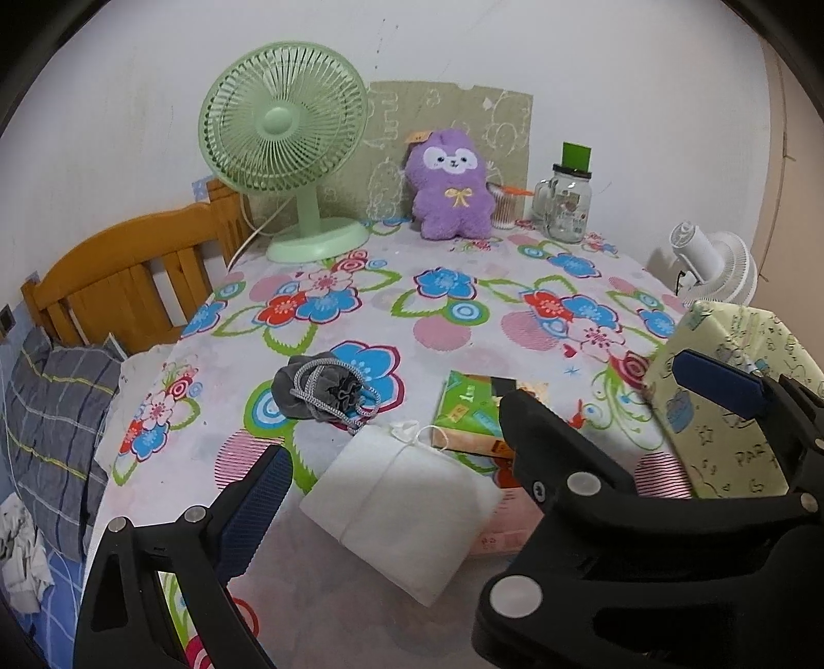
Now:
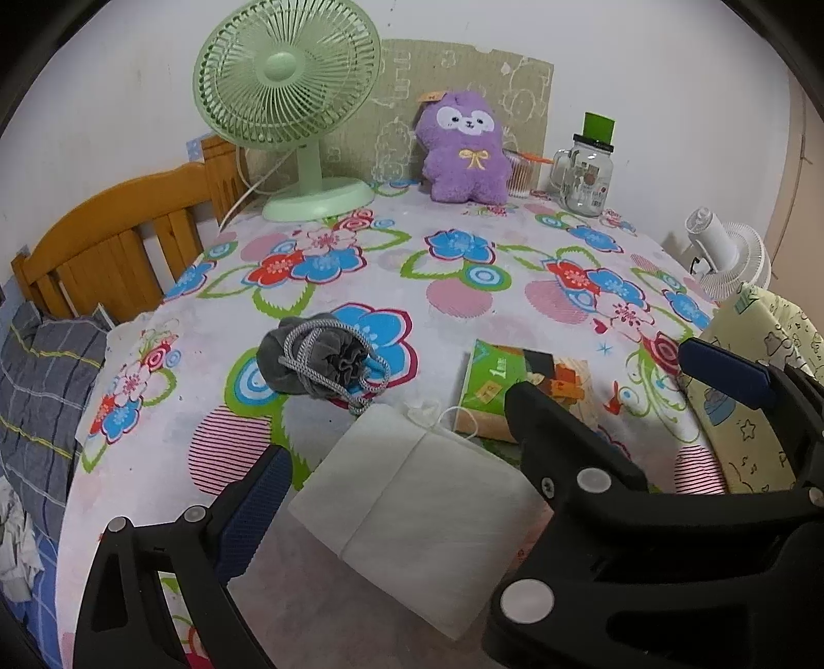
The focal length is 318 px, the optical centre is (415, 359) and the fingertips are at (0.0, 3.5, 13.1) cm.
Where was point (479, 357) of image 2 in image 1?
[452, 386]
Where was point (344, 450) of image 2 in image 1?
[342, 460]
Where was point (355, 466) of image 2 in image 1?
[350, 471]
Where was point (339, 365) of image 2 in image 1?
[338, 395]
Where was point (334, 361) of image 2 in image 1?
[334, 391]
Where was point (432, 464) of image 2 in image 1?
[410, 468]
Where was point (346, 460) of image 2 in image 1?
[344, 467]
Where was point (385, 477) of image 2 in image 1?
[373, 479]
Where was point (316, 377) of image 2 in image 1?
[320, 405]
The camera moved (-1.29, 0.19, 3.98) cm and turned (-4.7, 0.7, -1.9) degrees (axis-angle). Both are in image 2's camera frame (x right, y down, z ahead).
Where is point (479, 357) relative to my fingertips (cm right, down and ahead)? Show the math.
In image 1: (452, 386)
Lens distortion: small
With the camera's turn undone = (452, 386) rotated by (4.7, -0.7, 1.9) degrees = (447, 361)
Shift in x = 447 - 479 = -32 px
Pixels from centre = 447 - 415 = 32 px
Depth = (focal length * move right - pixels from centre * move ahead) / shift = (318 * (-1.29) - 32 * 3.98) / (-32) = (-410.22 - 127.36) / (-32) = -537.58 / (-32) = 16.8 cm
Right of the camera = (x - centre x) * depth / focal length = (479 - 415) * 16.8 / 318 = 3.4 cm
Down from the camera = (y - centre y) * depth / focal length = (357 - 359) * 16.8 / 318 = -0.1 cm
From the fingertips = (right, down, depth) - fingertips = (3.4, -0.1, 16.8) - (0.0, 3.5, 13.1) = (3.4, -3.6, 3.7) cm
Between the fingers? no
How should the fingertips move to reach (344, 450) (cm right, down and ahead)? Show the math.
In image 1: (342, 460)
Lens distortion: too large to triangulate
Depth ≈ 12.7 cm
Right of the camera ≈ -3.0 cm
Down from the camera ≈ 3.8 cm
From the fingertips = (right, down, depth) - fingertips = (-3.0, 3.8, 12.7) - (0.0, 3.5, 13.1) = (-3.0, 0.3, -0.4) cm
Between the fingers? maybe
